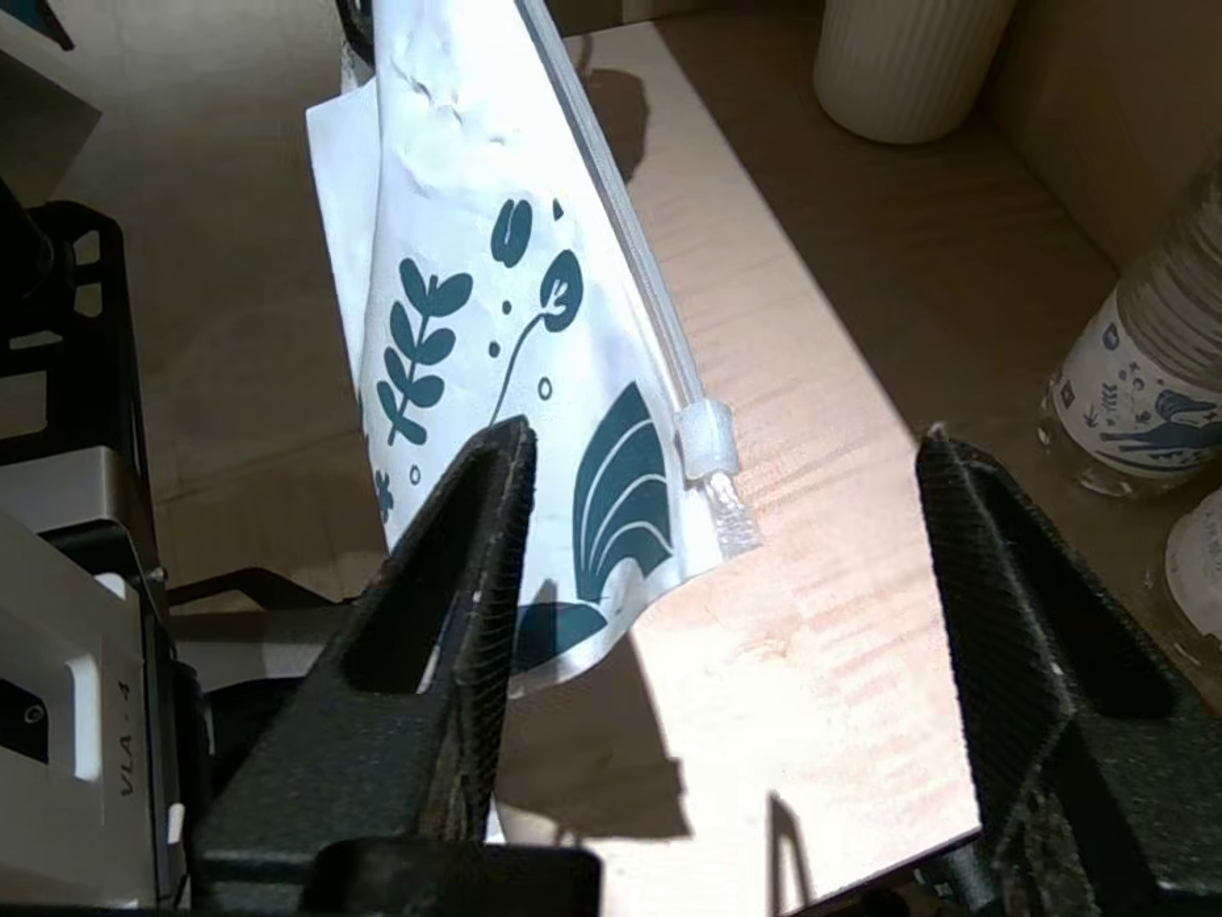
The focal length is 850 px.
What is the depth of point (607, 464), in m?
0.154
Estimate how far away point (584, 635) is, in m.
0.157
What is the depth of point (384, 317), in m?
0.202
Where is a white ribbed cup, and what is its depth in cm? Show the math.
Position in the image: (904, 66)
Edge pixels: (814, 72), (987, 72)
Apparent size = 987 - 814 = 173 px
Actual size ≈ 9.2 cm
Distance from the camera = focal length · actual size / apparent size = 850 · 9.2 / 173 = 45.2 cm
